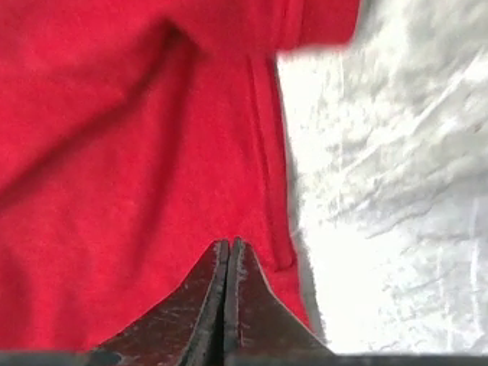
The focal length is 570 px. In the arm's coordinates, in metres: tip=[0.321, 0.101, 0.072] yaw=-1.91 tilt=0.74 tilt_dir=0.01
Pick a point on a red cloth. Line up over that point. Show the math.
Red cloth: pixel (42, 120)
Where the gripper would land: (293, 204)
Offset right in the picture ≈ -0.095 m
Offset up in the picture ≈ 0.031 m
Picture right, in the arm's axes = (cos(yaw), sin(yaw)) = (cos(-1.91), sin(-1.91)) = (-0.333, -0.943)
Picture up, in the arm's axes = (-sin(yaw), cos(yaw)) = (0.943, -0.333)
Move = offset right · picture right + offset up · picture up = -0.095 · (-0.333, -0.943) + 0.031 · (0.943, -0.333) = (0.061, 0.079) m
Goal = tip + move = (0.321, 0.101) + (0.061, 0.079) = (0.382, 0.180) m
Distance to move = √(0.061² + 0.079²) = 0.100 m
Lined up before moving (within 0.02 m)? 0.100 ≥ 0.02, so no
